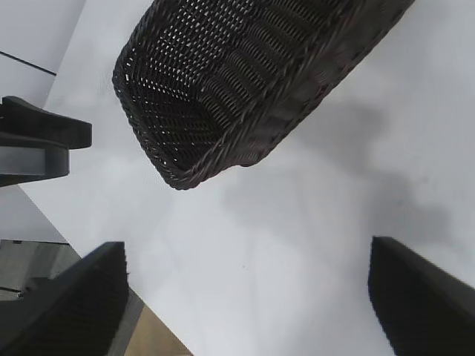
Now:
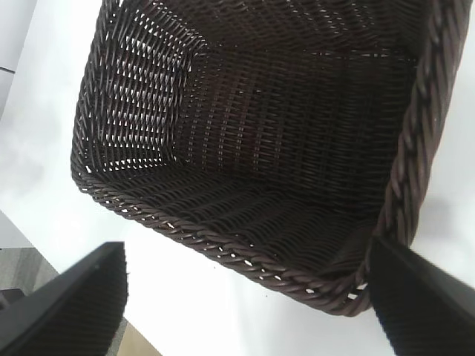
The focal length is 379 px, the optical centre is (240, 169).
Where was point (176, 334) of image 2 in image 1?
[202, 327]
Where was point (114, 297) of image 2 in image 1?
on the gripper
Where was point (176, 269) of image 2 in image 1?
[205, 265]
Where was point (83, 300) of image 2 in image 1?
on the gripper
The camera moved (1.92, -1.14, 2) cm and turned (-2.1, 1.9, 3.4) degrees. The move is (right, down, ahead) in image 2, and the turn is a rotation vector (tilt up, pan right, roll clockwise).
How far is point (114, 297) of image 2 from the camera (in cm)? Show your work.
In image 1: it moves with the camera, so can't triangulate
Depth by eye ≈ 11.2 cm
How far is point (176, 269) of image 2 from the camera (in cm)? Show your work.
In image 1: (205, 265)
Lens distortion: small
Corrected for the turn = (205, 265) rotated by (2.1, -1.9, -3.4) degrees = (198, 253)
Disparity in x = 198 - 176 = 22 px
Pixels from centre = 198 - 240 = -42 px
Depth = (focal length × move right - pixels from centre × move ahead) / disparity = (379 × 1.92 - (-42) × 2) / 22 = (727.68 - (-84)) / 22 = 811.68 / 22 = 36.9 cm
